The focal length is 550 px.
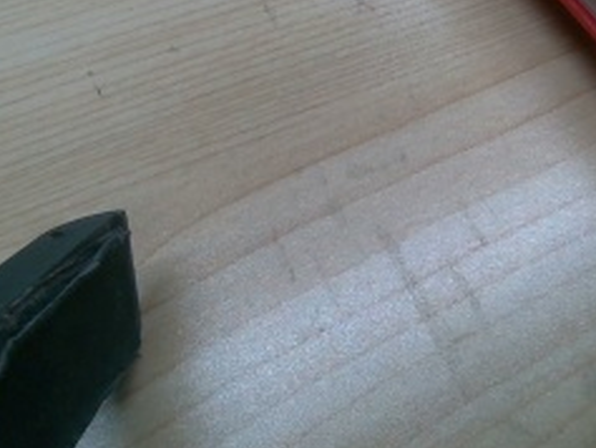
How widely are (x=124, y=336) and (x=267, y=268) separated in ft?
0.095

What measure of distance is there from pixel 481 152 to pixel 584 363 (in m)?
0.044

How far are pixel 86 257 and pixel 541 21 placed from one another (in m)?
0.110

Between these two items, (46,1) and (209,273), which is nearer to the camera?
(209,273)

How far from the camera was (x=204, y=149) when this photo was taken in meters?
0.114

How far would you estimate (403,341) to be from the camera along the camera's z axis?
95mm

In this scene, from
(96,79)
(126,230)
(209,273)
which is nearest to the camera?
(126,230)

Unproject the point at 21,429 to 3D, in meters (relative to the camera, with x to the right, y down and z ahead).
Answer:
(-0.030, 0.022, 0.063)

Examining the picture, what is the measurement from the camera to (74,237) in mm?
76

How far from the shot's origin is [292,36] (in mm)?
124

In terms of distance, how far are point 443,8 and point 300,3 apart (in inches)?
1.35

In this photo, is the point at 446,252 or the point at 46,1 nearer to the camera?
the point at 446,252

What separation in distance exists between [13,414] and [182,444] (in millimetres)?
36

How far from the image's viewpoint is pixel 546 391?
0.090 metres

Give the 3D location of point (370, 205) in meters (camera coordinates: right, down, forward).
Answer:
(0.014, -0.004, 0.106)

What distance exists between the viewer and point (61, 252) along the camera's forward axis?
0.073 meters

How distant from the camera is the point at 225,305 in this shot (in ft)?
0.330

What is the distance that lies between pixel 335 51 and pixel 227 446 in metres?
0.083

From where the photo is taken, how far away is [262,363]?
0.096 m

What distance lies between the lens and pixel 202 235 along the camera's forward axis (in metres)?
0.107

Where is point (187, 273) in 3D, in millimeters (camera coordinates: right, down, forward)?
(-20, 9, 104)

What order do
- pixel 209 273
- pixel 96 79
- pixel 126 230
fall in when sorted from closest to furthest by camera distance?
pixel 126 230 → pixel 209 273 → pixel 96 79

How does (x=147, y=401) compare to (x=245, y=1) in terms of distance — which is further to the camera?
(x=245, y=1)
